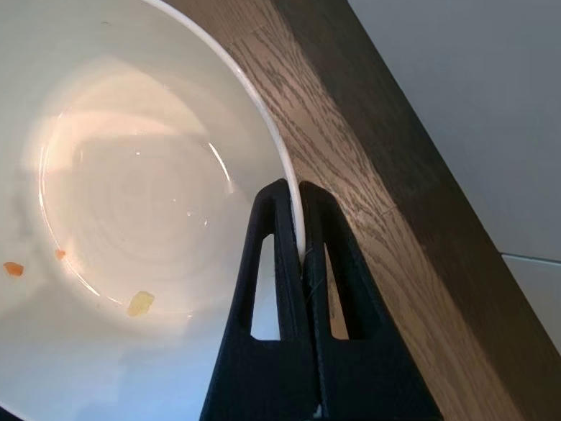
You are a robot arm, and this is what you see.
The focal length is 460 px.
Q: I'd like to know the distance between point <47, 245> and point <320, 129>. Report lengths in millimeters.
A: roughly 515 mm
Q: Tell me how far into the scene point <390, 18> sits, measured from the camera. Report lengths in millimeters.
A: roughly 486 mm
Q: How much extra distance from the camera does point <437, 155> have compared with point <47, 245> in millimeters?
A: roughly 490 mm
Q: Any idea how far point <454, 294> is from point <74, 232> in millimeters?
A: roughly 589 mm
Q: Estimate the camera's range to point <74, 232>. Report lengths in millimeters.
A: roughly 175 mm
